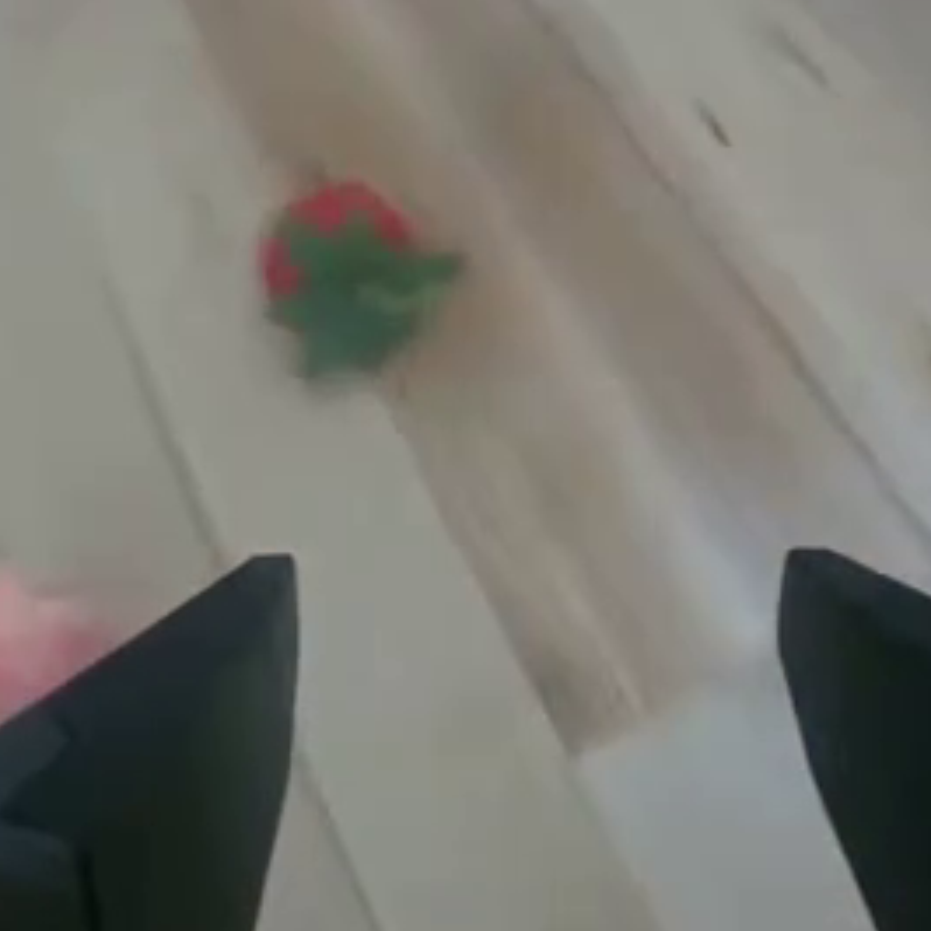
Can I get the width of the strawberry at 355,285?
1) 1.0 centimeters
2) 3.6 centimeters
3) 1.9 centimeters
2
Depth to the strawberry at 355,285, please.
1) 13.1 centimeters
2) 23.1 centimeters
2
